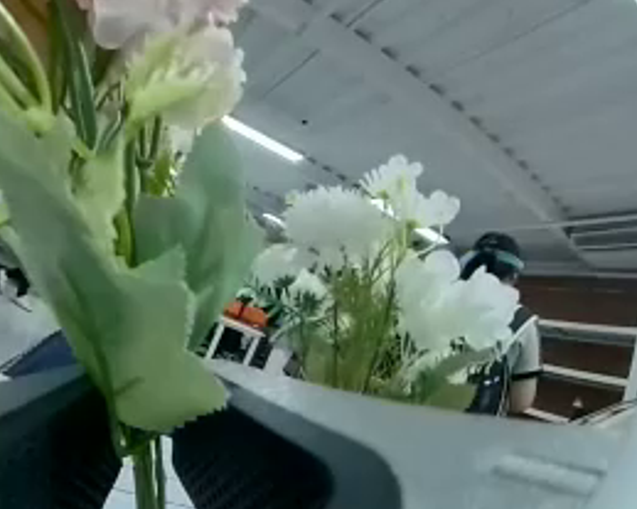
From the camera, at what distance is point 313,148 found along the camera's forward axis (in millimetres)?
4232

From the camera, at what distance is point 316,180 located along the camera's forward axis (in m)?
4.362

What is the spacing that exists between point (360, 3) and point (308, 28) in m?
0.367

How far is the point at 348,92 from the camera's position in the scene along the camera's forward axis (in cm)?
309.7

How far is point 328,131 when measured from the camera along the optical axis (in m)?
3.822

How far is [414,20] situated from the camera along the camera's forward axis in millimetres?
2224

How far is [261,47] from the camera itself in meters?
2.741

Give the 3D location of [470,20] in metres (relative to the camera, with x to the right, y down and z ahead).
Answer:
(1.031, -1.316, 2.123)

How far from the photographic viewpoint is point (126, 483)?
34.7 centimetres

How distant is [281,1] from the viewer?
6.947 feet

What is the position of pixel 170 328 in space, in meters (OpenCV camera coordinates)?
(-0.030, 0.017, 0.076)

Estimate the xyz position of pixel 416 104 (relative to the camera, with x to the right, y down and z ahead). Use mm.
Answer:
(773, -1052, 2770)

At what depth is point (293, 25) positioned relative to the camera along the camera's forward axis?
218.9 centimetres
